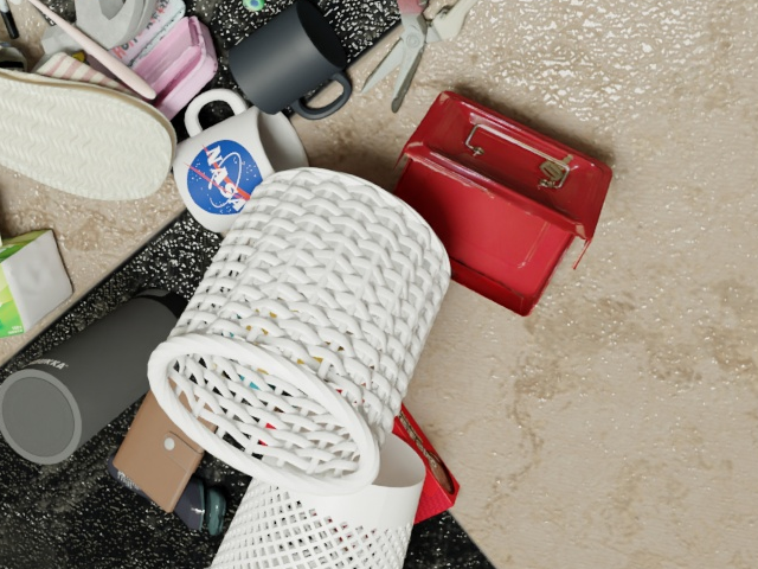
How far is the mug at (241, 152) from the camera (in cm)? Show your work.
Opposite edges: (184, 203), (286, 119)
Actual size ≈ 12.0 cm
Size in pixels = √((286 - 184)² + (203 - 119)²) = 132 px
Focal length ≈ 1090 px
Distance = focal length × actual size / size in pixels = 1090 × 12.0 / 132 = 99.1 cm
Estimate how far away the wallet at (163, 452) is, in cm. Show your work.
Opposite edges: (165, 413), (125, 485)
Actual size ≈ 8.3 cm
Size in pixels = √((165 - 125)² + (485 - 413)²) = 82 px
Distance = focal length × actual size / size in pixels = 1090 × 8.3 / 82 = 110.3 cm
